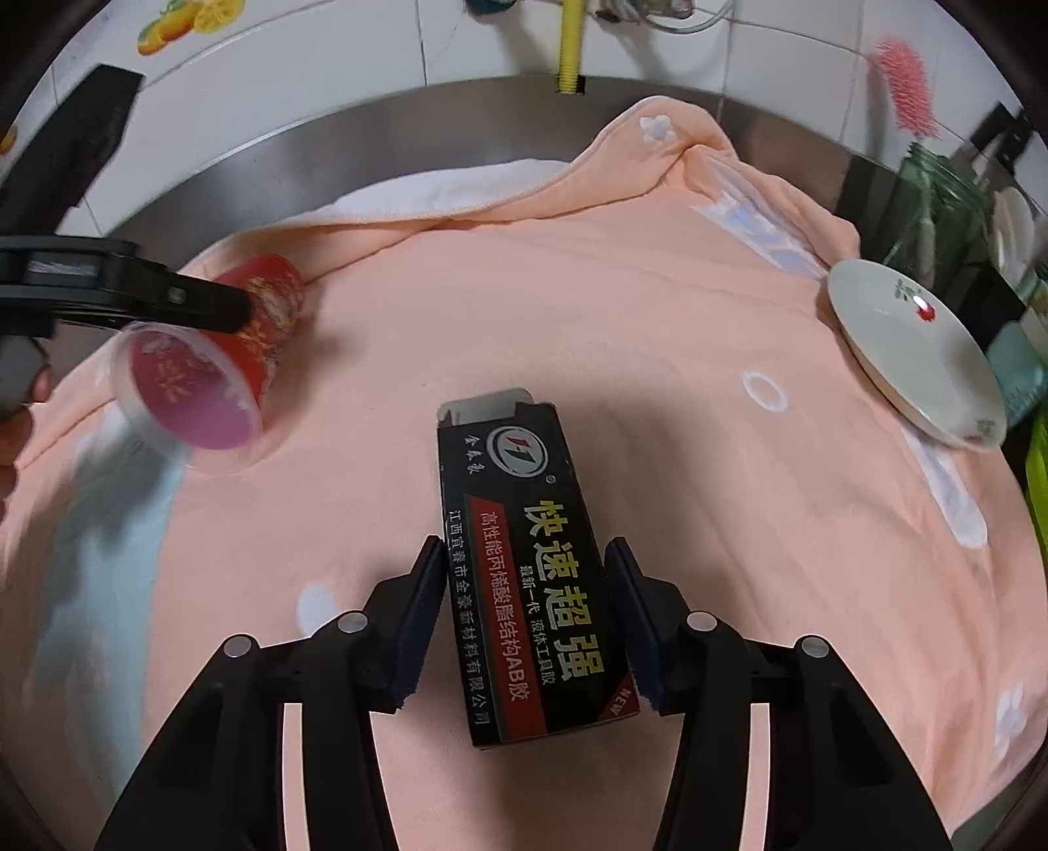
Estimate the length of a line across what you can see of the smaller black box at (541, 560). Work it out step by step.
True span ≈ 4.4 cm
Opposite edges: (449, 578), (598, 550)
Span in pixels = sqrt((598 - 449)^2 + (578 - 550)^2) = 152 px
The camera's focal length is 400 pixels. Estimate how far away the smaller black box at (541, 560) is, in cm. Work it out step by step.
Depth = focal length * true span / span in pixels = 400 * 4.4 / 152 = 11.6 cm
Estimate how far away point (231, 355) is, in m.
0.132
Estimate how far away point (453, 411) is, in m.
0.170
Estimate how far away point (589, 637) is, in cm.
9.7
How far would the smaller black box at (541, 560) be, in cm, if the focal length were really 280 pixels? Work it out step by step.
Depth = focal length * true span / span in pixels = 280 * 4.4 / 152 = 8.1 cm
